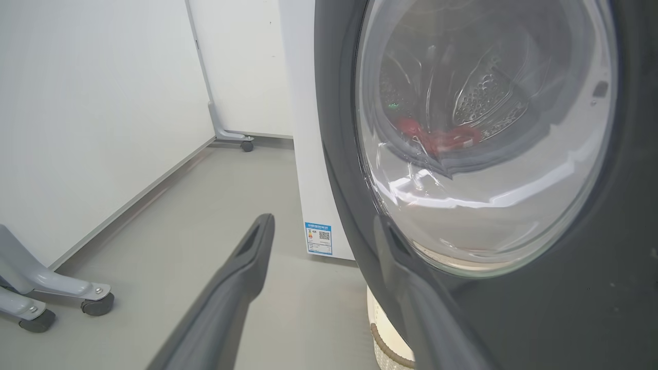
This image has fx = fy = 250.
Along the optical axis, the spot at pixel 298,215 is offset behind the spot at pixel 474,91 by 36 cm.
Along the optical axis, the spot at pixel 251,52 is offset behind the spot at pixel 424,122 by 46 cm.
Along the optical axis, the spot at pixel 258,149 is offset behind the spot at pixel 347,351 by 69 cm.
